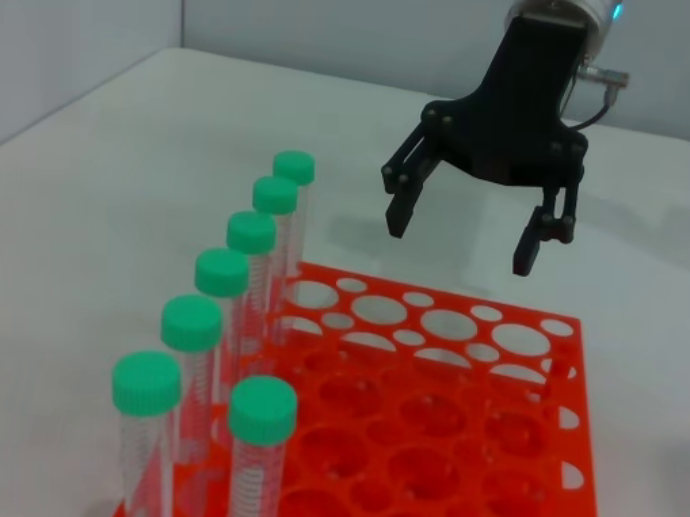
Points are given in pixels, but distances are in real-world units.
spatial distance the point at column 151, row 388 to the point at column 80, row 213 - 36 centimetres
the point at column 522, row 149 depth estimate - 47 centimetres
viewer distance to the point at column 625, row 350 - 52 centimetres
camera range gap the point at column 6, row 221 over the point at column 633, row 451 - 11 centimetres
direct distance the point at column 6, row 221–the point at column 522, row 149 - 34 centimetres
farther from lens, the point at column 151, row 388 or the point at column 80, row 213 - the point at column 80, row 213
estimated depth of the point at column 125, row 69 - 83 centimetres
